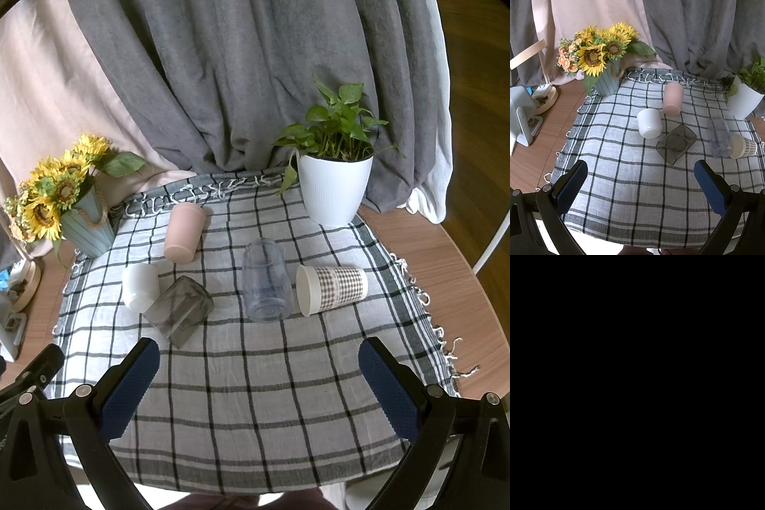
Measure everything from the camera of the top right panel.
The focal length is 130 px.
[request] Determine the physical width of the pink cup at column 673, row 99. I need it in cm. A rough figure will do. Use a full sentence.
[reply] To grasp the pink cup at column 673, row 99, the gripper must open about 7 centimeters.
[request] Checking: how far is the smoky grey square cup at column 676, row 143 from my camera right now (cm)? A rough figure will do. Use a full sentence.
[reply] The distance between the lens and the smoky grey square cup at column 676, row 143 is 35 centimeters.
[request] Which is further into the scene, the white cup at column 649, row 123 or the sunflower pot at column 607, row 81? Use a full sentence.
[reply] When the white cup at column 649, row 123 and the sunflower pot at column 607, row 81 are compared by camera distance, the farther is the sunflower pot.
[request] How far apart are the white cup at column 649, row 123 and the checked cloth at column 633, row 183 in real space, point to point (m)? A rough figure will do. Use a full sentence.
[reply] The actual distance between the white cup at column 649, row 123 and the checked cloth at column 633, row 183 is close to 0.15 meters.
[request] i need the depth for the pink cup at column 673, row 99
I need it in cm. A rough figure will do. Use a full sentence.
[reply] Looking through the camera, the pink cup at column 673, row 99 is about 39 centimeters away.
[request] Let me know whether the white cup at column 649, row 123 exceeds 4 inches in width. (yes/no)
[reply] No
